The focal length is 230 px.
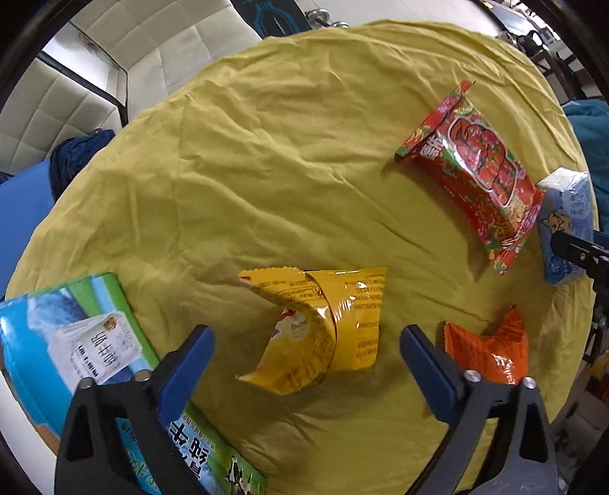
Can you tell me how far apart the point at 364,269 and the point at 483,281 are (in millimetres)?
96

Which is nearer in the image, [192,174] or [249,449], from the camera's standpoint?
[192,174]

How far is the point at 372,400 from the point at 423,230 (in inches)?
5.01

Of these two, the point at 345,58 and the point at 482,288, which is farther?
the point at 482,288

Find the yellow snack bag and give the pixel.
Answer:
(324, 328)

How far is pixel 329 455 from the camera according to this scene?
6.12 inches

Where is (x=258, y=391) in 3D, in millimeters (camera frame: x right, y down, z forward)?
(-32, 94, 147)

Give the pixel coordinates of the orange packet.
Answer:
(491, 350)

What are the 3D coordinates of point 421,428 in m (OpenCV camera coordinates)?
(0.106, 0.153, 0.150)

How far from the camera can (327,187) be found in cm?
12.8

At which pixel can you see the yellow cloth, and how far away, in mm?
[267, 152], 123 mm

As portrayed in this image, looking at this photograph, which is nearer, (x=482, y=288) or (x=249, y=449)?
(x=482, y=288)

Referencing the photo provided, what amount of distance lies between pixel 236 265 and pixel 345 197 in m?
0.07

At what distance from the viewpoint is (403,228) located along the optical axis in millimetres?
132

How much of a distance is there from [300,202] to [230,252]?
0.163 feet

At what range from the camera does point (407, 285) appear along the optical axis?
13.6 centimetres

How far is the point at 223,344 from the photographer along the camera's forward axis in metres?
0.14

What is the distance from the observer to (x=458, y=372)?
0.07 metres

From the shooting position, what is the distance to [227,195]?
0.13 m

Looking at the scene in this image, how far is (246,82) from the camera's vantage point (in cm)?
11.6
